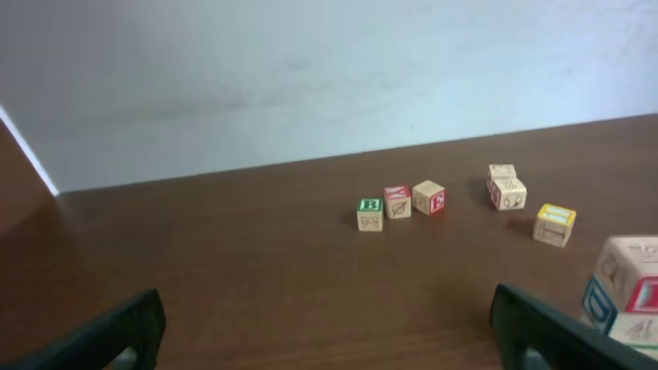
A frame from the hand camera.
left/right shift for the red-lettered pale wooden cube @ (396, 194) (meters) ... right: 0.084
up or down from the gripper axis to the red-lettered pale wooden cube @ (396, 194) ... down
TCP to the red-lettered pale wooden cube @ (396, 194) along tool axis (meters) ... 0.309
